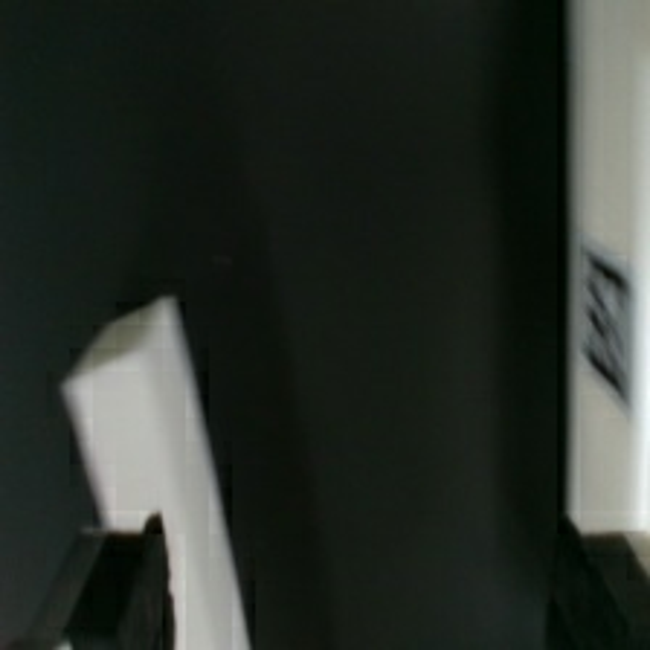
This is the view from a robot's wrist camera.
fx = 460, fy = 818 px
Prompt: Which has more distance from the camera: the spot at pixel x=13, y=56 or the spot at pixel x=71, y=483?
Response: spot at pixel x=71, y=483

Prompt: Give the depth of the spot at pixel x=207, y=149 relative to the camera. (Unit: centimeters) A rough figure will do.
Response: 14

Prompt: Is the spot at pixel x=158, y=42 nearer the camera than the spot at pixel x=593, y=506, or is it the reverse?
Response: spot at pixel x=158, y=42

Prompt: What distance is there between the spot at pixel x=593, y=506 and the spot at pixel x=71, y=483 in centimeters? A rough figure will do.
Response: 18

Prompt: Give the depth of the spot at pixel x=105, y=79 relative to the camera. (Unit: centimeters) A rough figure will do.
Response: 14

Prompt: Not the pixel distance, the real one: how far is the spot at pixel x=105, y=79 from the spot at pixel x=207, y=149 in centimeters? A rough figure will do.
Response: 3

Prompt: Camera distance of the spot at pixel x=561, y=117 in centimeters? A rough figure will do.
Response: 15

